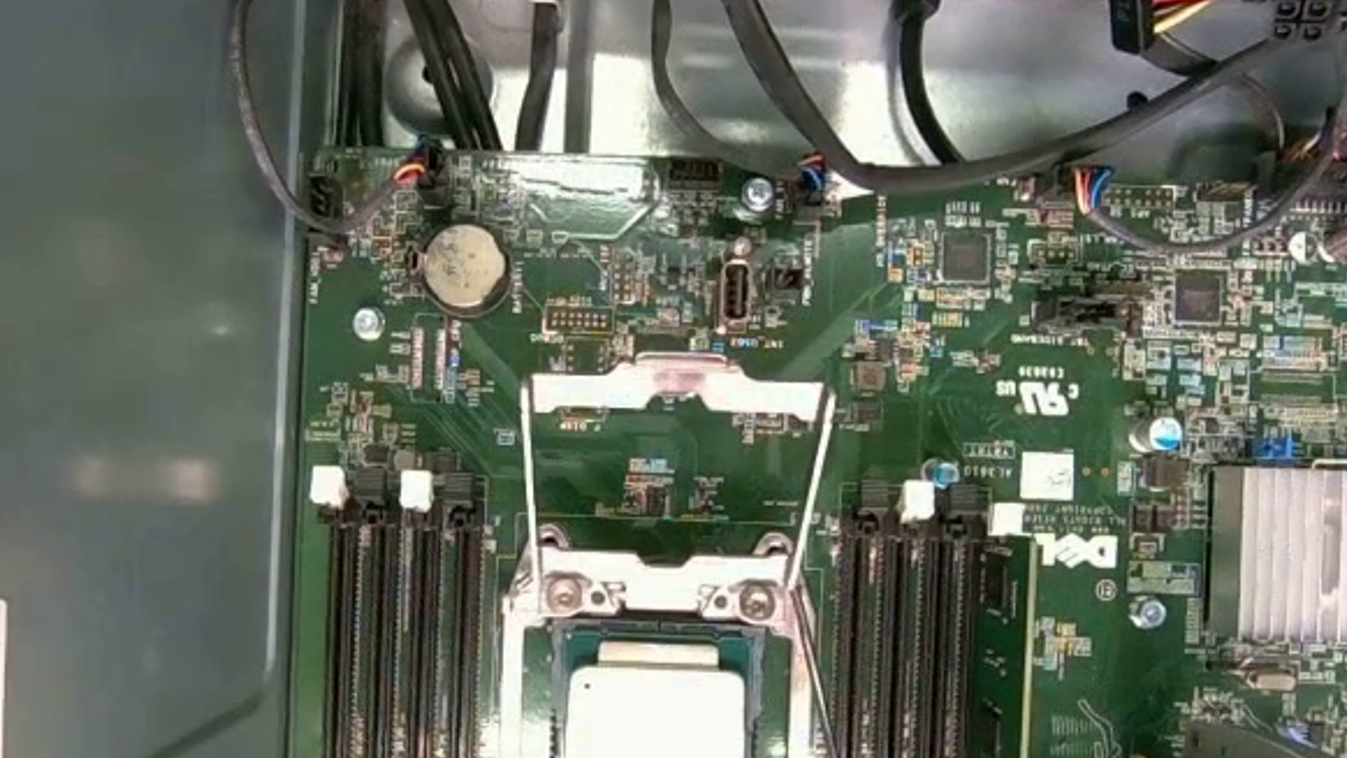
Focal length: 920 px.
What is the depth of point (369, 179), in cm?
22.9
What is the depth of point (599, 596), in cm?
22.4
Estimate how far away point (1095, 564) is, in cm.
22.8
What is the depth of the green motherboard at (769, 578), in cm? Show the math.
Physical size ≈ 22.9 cm
Edge pixels: (296, 552), (1229, 604)
Apparent size = √((1229 - 296)² + (604 - 552)²) = 934 px
Depth = focal length · physical size / apparent size = 920 · 22.9 / 934 = 22.6 cm
